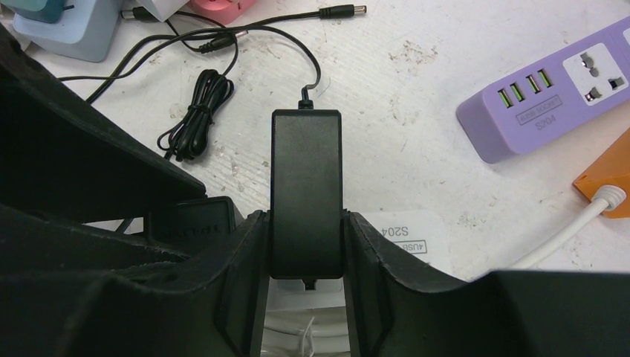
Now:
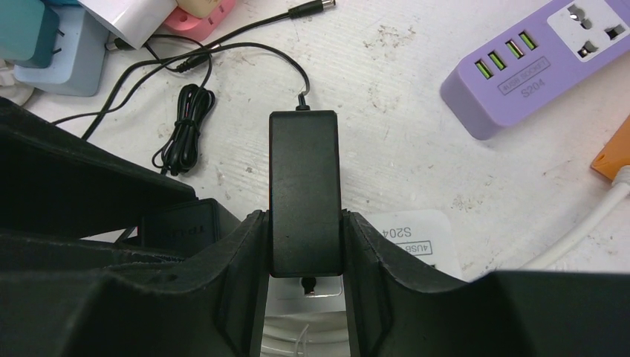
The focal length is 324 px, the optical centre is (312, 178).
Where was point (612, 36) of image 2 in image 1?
[613, 87]
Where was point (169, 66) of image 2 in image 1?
[190, 44]
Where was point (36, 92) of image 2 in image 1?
[31, 48]
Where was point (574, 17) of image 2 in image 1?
[584, 64]
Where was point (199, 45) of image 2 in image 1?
[223, 28]
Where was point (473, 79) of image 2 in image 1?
[495, 106]
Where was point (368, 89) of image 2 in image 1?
[389, 100]
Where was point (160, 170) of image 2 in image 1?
[164, 153]
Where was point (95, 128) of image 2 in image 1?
[98, 98]
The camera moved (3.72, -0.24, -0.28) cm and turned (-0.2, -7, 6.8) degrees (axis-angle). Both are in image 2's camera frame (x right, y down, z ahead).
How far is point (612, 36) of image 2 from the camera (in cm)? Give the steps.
Match in image 1: (613, 87)
Lens distortion: small
With the camera's turn undone = (613, 87) rotated by (0.2, 7, -6.8) degrees = (681, 31)
Disparity in x = 681 - 612 = 69 px
Pixels from centre = 681 - 312 = 369 px
Depth = (focal length × move right - pixels from centre × move ahead) / disparity = (324 × 3.72 - 369 × (-0.28)) / 69 = (1205.28 - (-103.32)) / 69 = 1308.6 / 69 = 19.0 cm
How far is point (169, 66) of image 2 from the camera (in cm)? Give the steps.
Match in image 1: (190, 44)
Lens distortion: small
With the camera's turn undone = (190, 44) rotated by (0.2, 7, -6.8) degrees = (219, 61)
Disparity in x = 219 - 169 = 50 px
Pixels from centre = 219 - 312 = -93 px
Depth = (focal length × move right - pixels from centre × move ahead) / disparity = (324 × 3.72 - (-93) × (-0.28)) / 50 = (1205.28 - 26.04) / 50 = 1179.24 / 50 = 23.6 cm
